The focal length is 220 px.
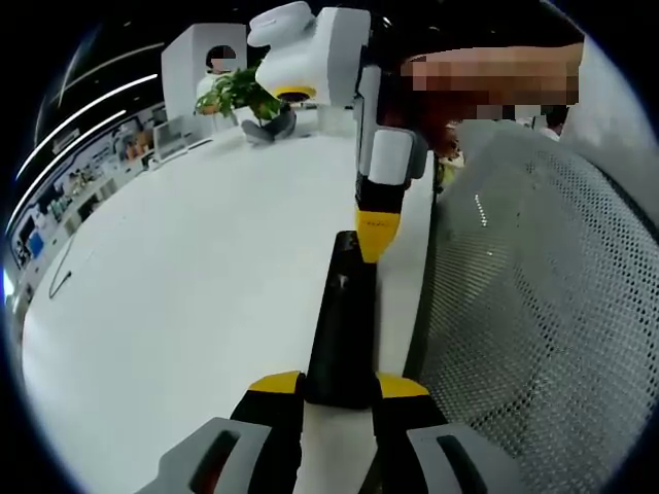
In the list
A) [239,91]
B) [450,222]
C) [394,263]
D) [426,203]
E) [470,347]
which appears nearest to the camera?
[470,347]

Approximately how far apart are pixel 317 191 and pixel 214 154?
0.470 m

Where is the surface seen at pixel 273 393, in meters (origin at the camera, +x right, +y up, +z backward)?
(-0.029, -0.056, -0.079)

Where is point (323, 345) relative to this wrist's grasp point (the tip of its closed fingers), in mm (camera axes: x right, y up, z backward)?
(-8, 1, -2)

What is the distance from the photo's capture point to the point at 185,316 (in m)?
0.150

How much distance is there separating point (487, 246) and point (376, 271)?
0.330 feet

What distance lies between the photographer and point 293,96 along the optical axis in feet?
0.348

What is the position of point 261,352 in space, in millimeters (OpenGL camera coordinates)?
(-55, -60, -134)

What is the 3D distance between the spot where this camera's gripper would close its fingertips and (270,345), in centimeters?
4.8

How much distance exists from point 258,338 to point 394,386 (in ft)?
0.325

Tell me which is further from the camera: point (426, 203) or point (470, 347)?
point (426, 203)

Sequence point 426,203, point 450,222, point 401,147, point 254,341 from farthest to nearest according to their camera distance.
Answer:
point 426,203, point 450,222, point 254,341, point 401,147

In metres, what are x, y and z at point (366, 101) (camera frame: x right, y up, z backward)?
(0.013, 0.082, -0.086)

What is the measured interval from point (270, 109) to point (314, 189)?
1.550 ft

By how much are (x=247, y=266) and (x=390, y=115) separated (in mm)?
170

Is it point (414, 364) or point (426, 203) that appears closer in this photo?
point (414, 364)

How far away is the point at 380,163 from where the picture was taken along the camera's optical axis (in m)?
0.102

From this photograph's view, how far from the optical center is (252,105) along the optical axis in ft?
1.629

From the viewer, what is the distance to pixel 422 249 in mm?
205

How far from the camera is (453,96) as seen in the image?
8.7 centimetres

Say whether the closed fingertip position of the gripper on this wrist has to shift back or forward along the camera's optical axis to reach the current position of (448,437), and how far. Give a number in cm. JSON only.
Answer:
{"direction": "back", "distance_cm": 7.5}

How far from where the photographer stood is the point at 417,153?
4.32 inches

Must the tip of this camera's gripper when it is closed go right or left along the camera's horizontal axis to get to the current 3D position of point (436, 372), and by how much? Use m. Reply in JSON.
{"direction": "right", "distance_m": 0.066}

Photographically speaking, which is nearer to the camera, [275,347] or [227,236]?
[275,347]

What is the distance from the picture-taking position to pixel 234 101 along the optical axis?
45.9 cm

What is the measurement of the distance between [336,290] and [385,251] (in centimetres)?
7.5

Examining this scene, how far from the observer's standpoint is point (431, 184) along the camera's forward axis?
0.317 m
